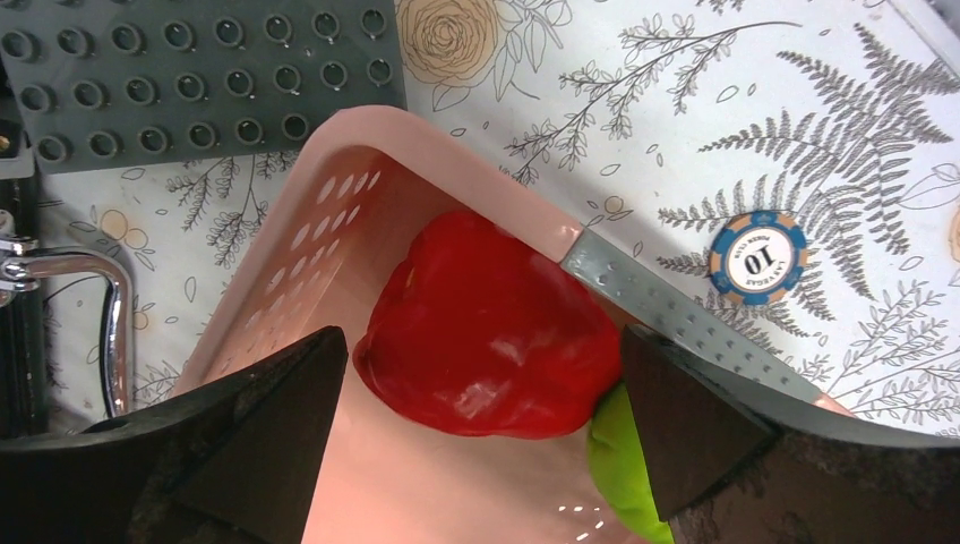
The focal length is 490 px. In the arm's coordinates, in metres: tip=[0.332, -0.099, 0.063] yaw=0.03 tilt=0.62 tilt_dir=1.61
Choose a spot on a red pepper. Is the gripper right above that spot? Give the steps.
Red pepper: pixel (488, 354)
Going straight down, the gripper lands at: (482, 337)
Gap right in the picture ≈ 0.002 m
Gap up in the picture ≈ -0.003 m
Picture right, in the arm's axes = (cos(yaw), sin(yaw)) = (cos(0.03), sin(0.03)) = (1.000, 0.030)
Picture up, in the arm's axes = (-sin(yaw), cos(yaw)) = (-0.030, 1.000)
Move = gap right * picture right + gap up * picture up = 0.002 * (1.000, 0.030) + (-0.003) * (-0.030, 1.000) = (0.002, -0.003) m
New position = tip + move = (0.332, -0.099) + (0.002, -0.003) = (0.334, -0.102) m
Length of the move = sqrt(0.002^2 + (-0.003)^2) = 0.004 m
Lined up (within 0.02 m)? 0.004 < 0.02, so yes
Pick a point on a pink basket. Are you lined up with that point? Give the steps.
Pink basket: pixel (418, 486)
Going straight down, the gripper lands at: (482, 337)
Gap right in the picture ≈ -0.033 m
Gap up in the picture ≈ -0.100 m
Picture right, in the arm's axes = (cos(yaw), sin(yaw)) = (cos(0.03), sin(0.03)) = (1.000, 0.030)
Picture up, in the arm's axes = (-sin(yaw), cos(yaw)) = (-0.030, 1.000)
Move = gap right * picture right + gap up * picture up = -0.033 * (1.000, 0.030) + (-0.100) * (-0.030, 1.000) = (-0.030, -0.101) m
New position = tip + move = (0.332, -0.099) + (-0.030, -0.101) = (0.302, -0.200) m
Length of the move = sqrt((-0.030)^2 + (-0.101)^2) = 0.105 m
Lined up (within 0.02 m)? 0.105 >= 0.02, so no
